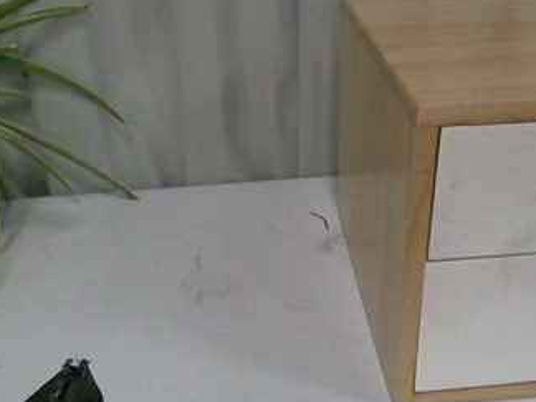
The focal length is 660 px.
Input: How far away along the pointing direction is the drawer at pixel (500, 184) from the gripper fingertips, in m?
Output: 0.233
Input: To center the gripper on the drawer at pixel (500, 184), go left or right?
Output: right
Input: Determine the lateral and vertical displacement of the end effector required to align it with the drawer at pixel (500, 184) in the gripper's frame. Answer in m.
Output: 0.107 right; 0.091 down
